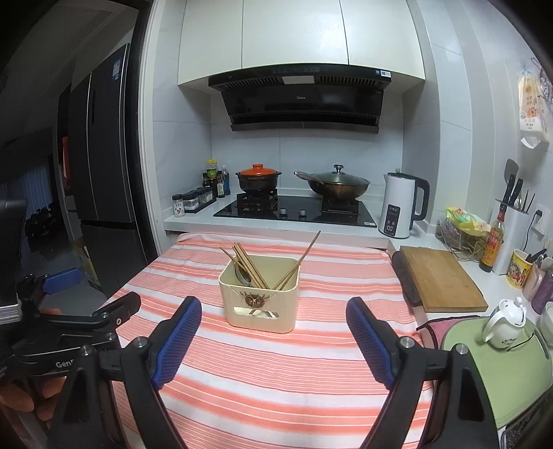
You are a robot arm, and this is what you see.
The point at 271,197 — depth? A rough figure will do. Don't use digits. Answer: one thousand one hundred six millimetres
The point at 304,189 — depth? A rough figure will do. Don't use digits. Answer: one thousand three hundred twenty-eight millimetres
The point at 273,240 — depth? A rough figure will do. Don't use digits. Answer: eight hundred thirteen millimetres
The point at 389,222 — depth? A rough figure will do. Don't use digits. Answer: seven hundred twenty-six millimetres
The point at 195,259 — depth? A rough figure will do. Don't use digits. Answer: seven hundred twenty-six millimetres
